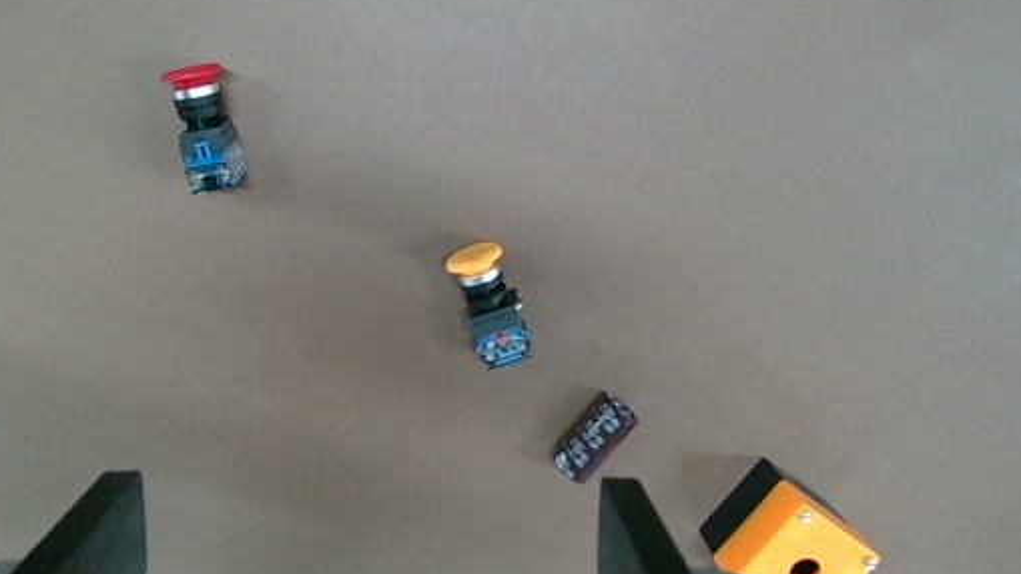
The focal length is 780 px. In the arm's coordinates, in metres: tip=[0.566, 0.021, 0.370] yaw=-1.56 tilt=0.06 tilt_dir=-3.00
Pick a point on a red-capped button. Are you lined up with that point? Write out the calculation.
Red-capped button: pixel (199, 75)
Where the gripper would land: (404, 207)
Offset right in the picture ≈ -0.124 m
Offset up in the picture ≈ 0.090 m
Picture right, in the arm's axes = (cos(yaw), sin(yaw)) = (cos(-1.56), sin(-1.56)) = (0.011, -1.000)
Picture up, in the arm's axes = (-sin(yaw), cos(yaw)) = (1.000, 0.011)
Move = offset right × picture right + offset up × picture up = -0.124 × (0.011, -1.000) + 0.090 × (1.000, 0.011) = (0.089, 0.125) m
Goal = tip + move = (0.566, 0.021) + (0.089, 0.125) = (0.655, 0.146) m
Length of the move = √(0.089² + 0.125²) = 0.153 m
Lined up (within 0.02 m)? 0.153 ≥ 0.02, so no
